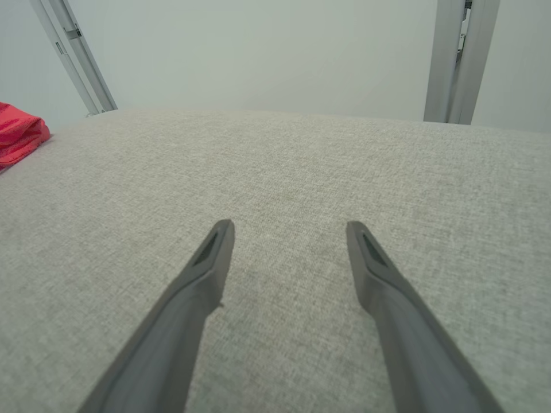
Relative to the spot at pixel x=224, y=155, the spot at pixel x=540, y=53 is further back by 0.163 meters.
